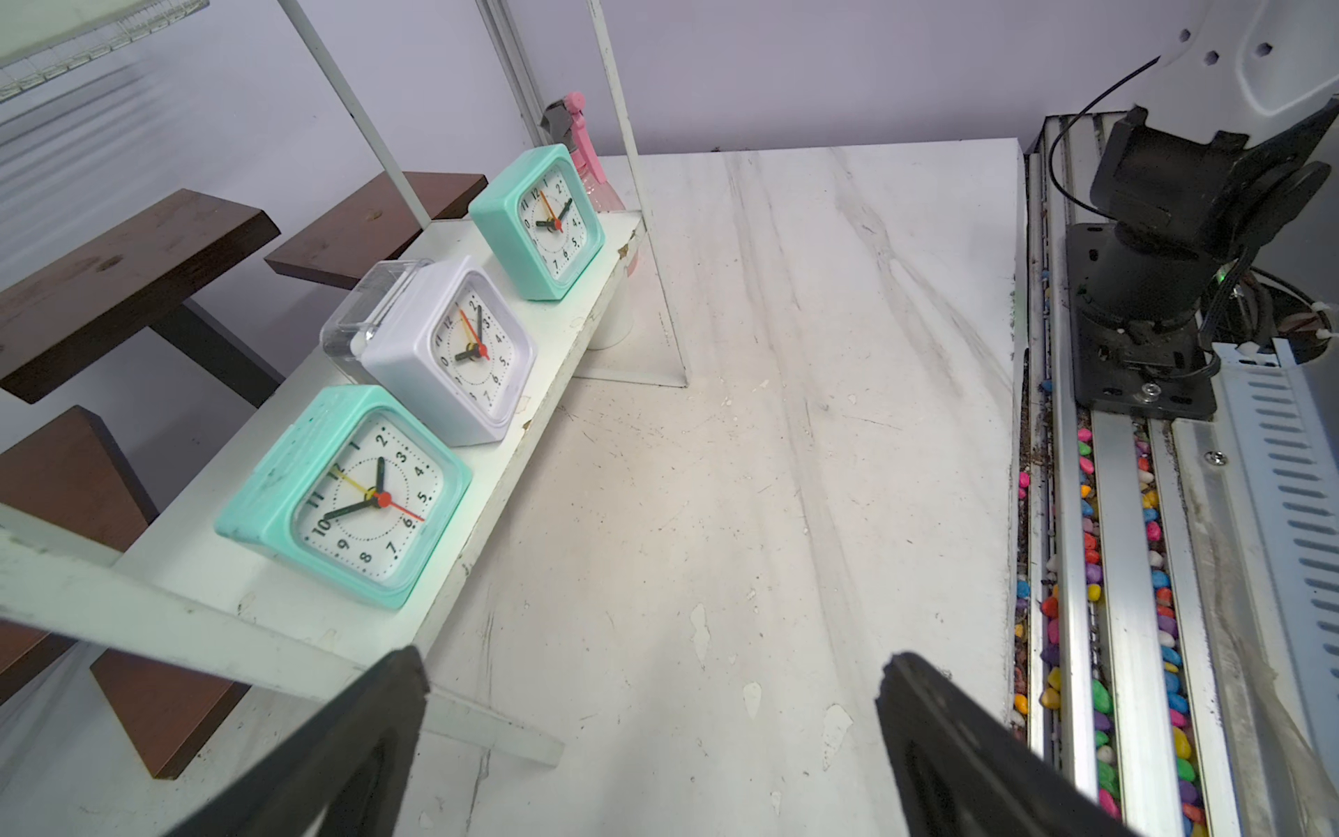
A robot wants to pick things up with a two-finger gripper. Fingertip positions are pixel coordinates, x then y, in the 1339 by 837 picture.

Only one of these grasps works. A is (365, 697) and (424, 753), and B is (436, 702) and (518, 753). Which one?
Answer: B

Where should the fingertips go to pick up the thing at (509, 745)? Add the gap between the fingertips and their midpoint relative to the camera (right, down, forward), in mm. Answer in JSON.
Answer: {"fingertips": [[451, 784], [504, 673]], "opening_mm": 42, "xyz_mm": [-80, 131, 210]}

